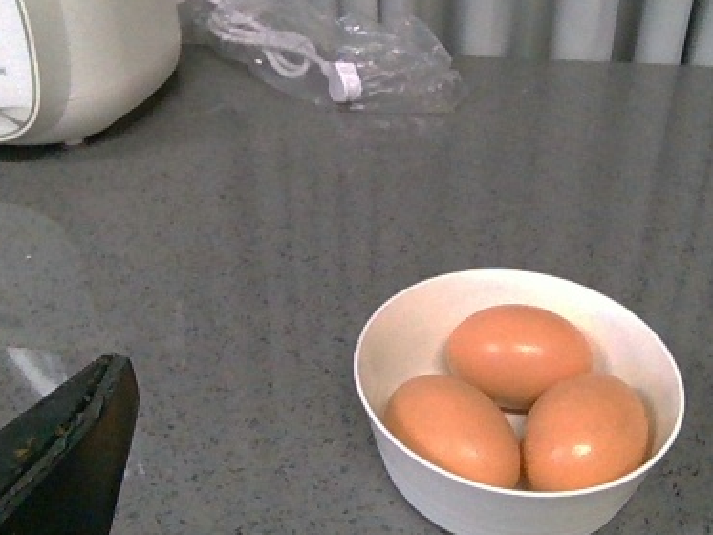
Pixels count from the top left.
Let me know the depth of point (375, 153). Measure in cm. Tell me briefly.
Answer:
Around 53.4 cm.
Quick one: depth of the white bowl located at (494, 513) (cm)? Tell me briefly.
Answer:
Around 25.0 cm.
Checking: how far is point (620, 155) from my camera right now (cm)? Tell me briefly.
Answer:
The camera is 52.9 cm from point (620, 155).
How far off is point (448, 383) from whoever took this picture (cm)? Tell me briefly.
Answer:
28.3 cm, roughly.
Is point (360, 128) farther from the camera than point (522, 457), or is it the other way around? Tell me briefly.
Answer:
Looks like point (360, 128).
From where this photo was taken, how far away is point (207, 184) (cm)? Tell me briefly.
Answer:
I'd say 49.5 cm.
